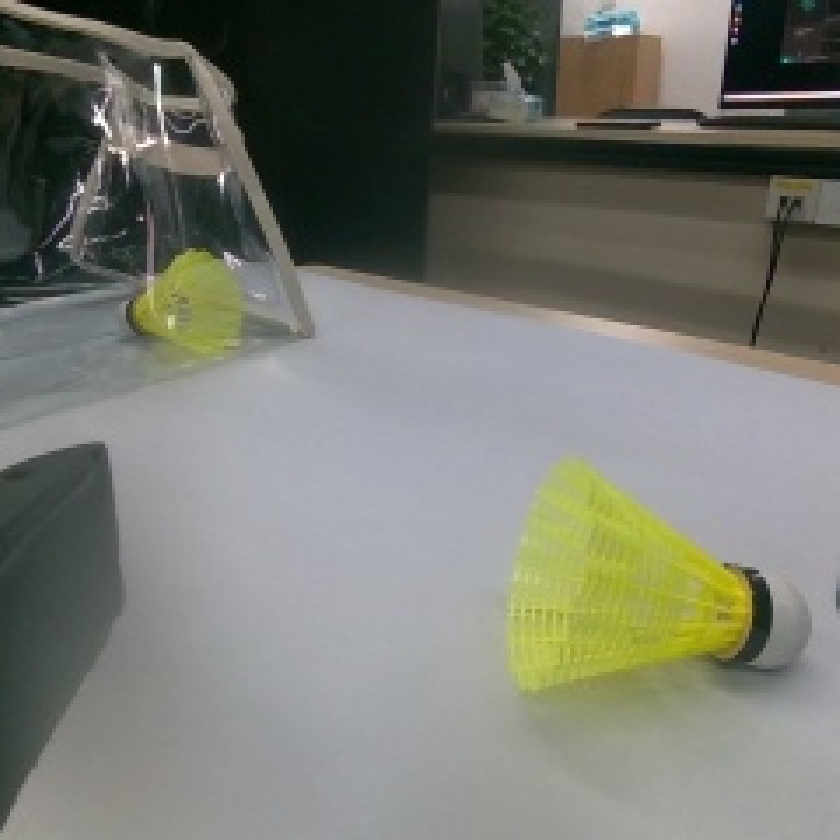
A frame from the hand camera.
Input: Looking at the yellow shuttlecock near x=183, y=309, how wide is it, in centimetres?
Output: 6.1
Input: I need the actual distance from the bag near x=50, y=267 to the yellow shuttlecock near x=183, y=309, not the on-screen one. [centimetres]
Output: 8.0
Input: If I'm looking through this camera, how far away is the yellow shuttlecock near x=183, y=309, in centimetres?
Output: 47.2
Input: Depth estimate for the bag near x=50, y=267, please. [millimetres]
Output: 421
